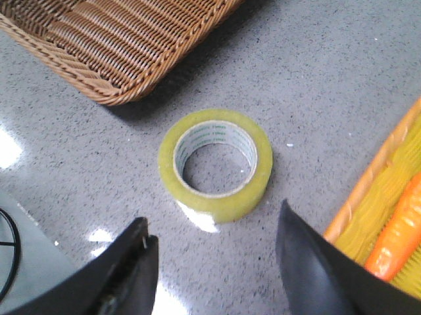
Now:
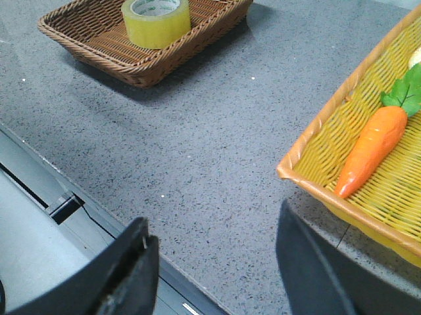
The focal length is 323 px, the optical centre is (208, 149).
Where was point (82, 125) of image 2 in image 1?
[59, 156]
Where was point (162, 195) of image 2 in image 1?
hidden
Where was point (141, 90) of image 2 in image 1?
[129, 102]
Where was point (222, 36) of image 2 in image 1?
[231, 15]
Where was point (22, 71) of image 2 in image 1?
out of view
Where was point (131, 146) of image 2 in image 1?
[118, 191]
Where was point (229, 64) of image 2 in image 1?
[239, 64]
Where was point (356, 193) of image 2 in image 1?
hidden
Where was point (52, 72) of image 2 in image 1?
[19, 67]
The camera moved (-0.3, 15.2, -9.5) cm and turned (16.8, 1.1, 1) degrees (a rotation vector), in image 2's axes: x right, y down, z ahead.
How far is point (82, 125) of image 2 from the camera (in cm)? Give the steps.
In image 1: (59, 156)
Lens distortion: small
With the camera's turn undone = (59, 156) rotated by (-16.8, -1.1, -1) degrees = (44, 258)
Parallax in y = 258 − 125 = 133 px
Pixels from centre = 258 − 149 = 109 px
Depth = (focal length × move down − pixels from centre × move ahead) / parallax = (323 × 15.2 − 109 × (-9.5)) / 133 = (4909.6 − (-1035.5)) / 133 = 5945.1 / 133 = 44.7 cm
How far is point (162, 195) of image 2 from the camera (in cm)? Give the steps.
In image 1: hidden, so can't triangulate
Depth ≈ 36.4 cm
